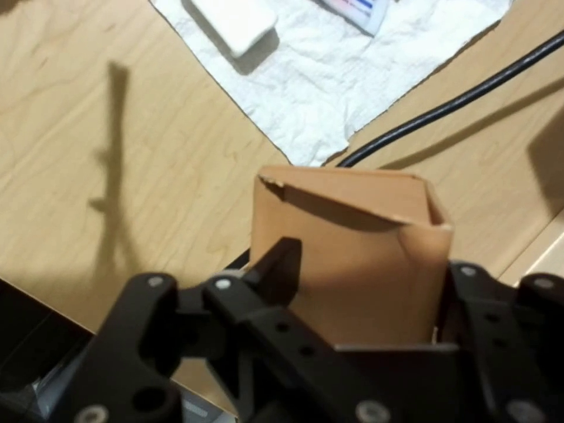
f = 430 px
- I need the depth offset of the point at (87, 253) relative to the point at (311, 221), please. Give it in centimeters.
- The camera's distance to the point at (87, 253) is greater than its distance to the point at (311, 221) by 11.3 centimetres.
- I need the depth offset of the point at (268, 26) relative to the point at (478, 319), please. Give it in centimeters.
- The camera's distance to the point at (268, 26) is greater than its distance to the point at (478, 319) by 13.1 centimetres.
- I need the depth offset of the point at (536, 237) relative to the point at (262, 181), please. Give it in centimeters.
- The camera's distance to the point at (536, 237) is greater than its distance to the point at (262, 181) by 16.3 centimetres.
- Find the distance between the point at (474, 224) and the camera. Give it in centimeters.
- From the look of it, the point at (474, 224) is 31.2 centimetres from the camera.
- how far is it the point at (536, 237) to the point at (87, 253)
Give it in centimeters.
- Measured point to point, the point at (536, 237) and the point at (87, 253) are 31.5 centimetres apart.
